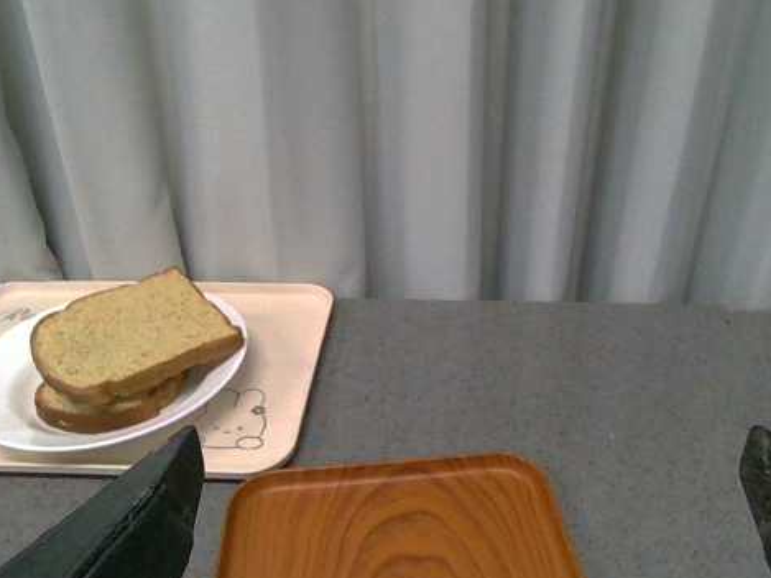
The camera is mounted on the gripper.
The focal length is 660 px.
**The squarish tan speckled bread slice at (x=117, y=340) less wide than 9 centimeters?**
No

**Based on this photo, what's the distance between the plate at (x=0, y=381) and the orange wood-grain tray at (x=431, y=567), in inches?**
It's about 15.8 inches.

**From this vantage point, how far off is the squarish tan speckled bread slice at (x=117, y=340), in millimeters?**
Approximately 490 millimeters.

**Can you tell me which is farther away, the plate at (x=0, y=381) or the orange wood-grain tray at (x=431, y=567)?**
The plate lies farther out.

